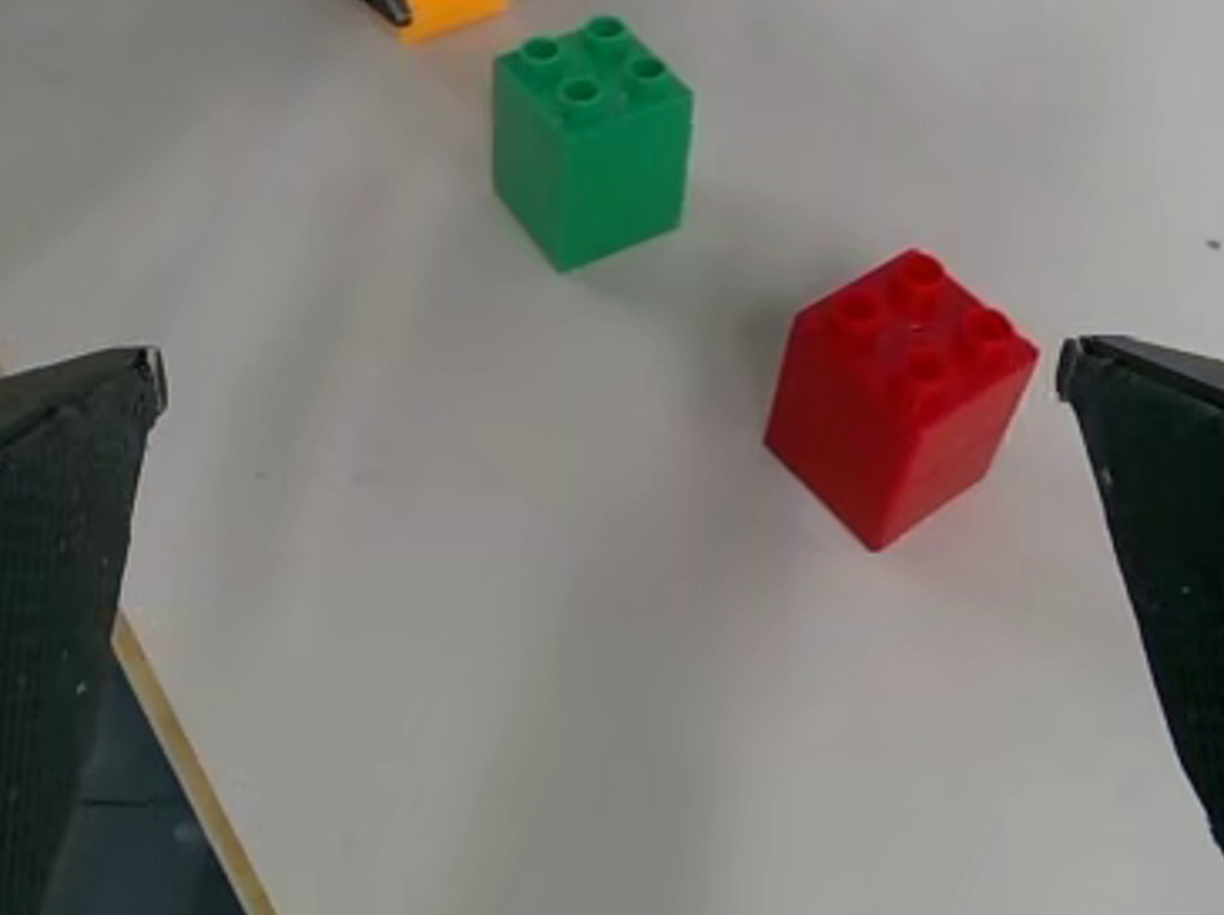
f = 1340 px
Q: If you swept your eyes down from the top edge of the picture, which of the green cube seen at [595, 118] or the red cube seen at [900, 383] would you come to first?
A: The green cube
Q: Which way should the red cube seen at [900, 383] slide to get closer to the centre of the photo, right or left?
A: Left
